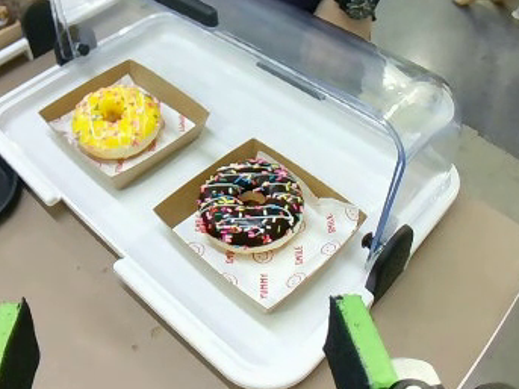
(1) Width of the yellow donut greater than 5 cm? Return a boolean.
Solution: True
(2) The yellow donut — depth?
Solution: Around 56 cm.
